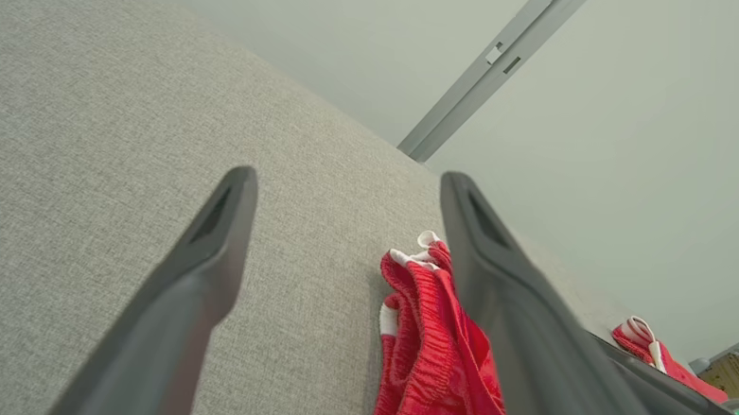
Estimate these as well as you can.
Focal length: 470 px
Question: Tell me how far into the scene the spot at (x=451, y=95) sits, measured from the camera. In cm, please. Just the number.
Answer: 77.0

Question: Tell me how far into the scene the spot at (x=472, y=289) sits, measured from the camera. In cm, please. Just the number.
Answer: 9.1

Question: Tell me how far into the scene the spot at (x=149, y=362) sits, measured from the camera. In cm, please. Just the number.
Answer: 6.6

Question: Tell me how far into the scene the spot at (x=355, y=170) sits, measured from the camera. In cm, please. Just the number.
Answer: 38.8

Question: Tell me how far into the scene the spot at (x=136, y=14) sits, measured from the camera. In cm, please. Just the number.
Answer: 33.3

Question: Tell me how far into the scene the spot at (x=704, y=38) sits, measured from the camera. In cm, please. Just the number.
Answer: 71.3

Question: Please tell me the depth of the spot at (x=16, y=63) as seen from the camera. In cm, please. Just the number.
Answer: 22.7

